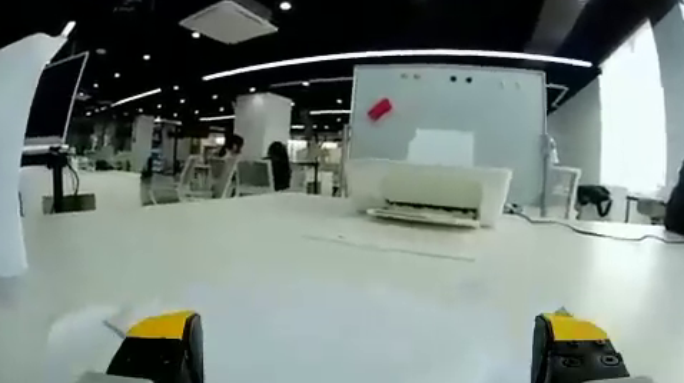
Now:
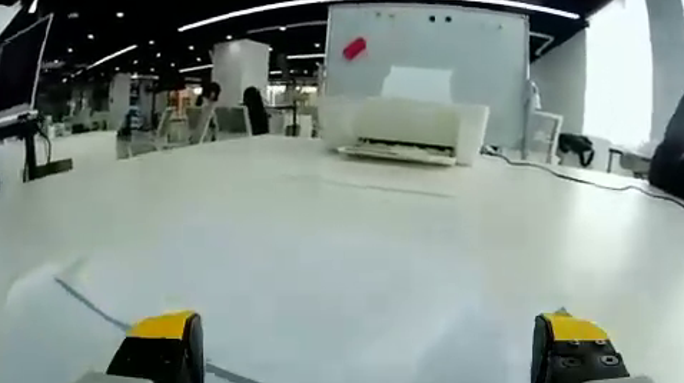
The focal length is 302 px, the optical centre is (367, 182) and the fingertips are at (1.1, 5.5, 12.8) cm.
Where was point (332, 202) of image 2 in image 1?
[359, 263]
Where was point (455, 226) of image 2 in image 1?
[478, 284]
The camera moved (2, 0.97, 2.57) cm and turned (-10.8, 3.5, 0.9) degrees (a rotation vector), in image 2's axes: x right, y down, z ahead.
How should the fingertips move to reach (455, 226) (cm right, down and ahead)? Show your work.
Same point in image 1: (478, 284)
Lens distortion: too large to triangulate
Depth ≈ 30.2 cm
Right of the camera ≈ 9.2 cm
Down from the camera ≈ 4.6 cm
From the fingertips = (right, down, depth) - fingertips = (9.2, 4.6, 30.2) - (1.1, 5.5, 12.8) = (8.1, -0.9, 17.4) cm
Would closing now pinch that exact spot? no
